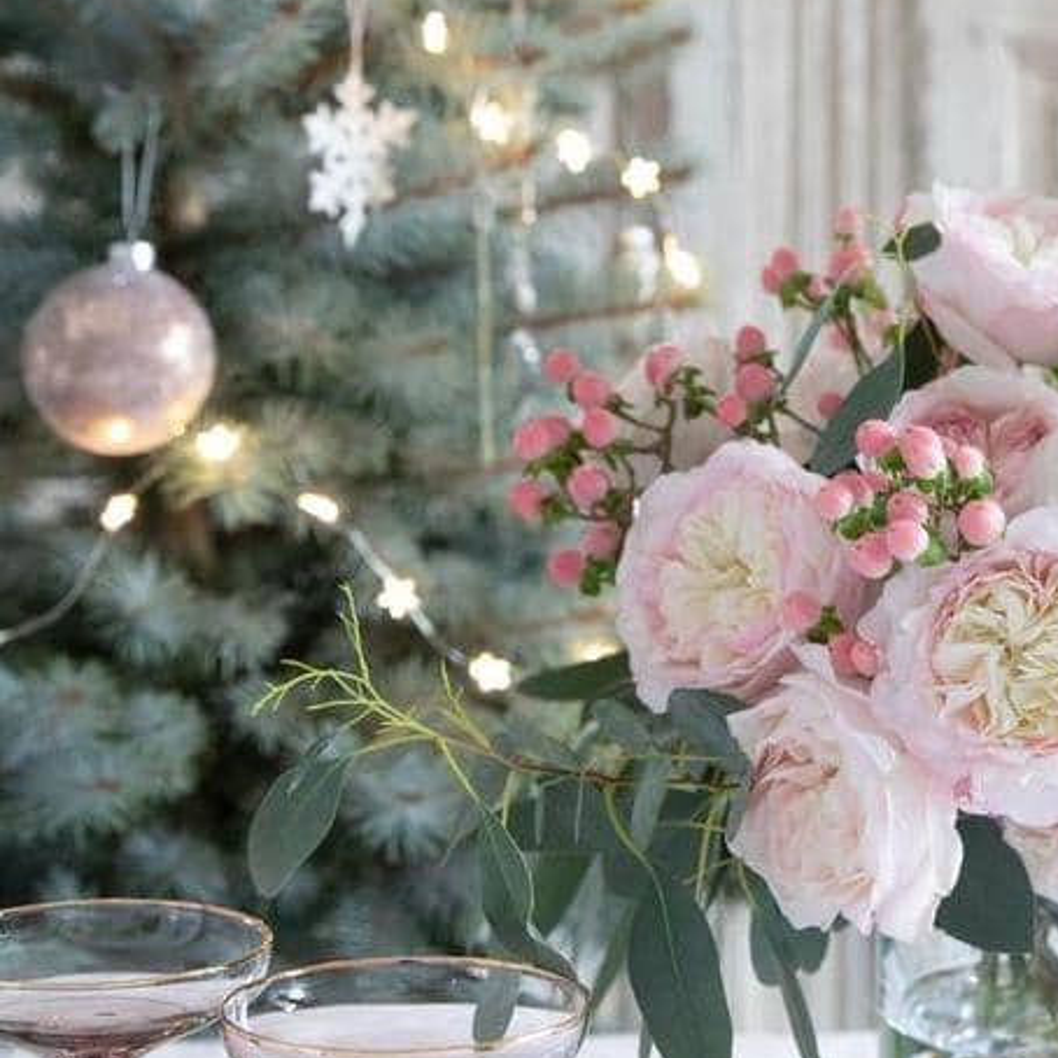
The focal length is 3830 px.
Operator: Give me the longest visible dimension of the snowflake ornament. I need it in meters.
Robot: 0.07
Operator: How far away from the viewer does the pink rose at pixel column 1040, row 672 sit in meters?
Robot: 0.94
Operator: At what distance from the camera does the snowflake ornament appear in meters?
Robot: 1.58
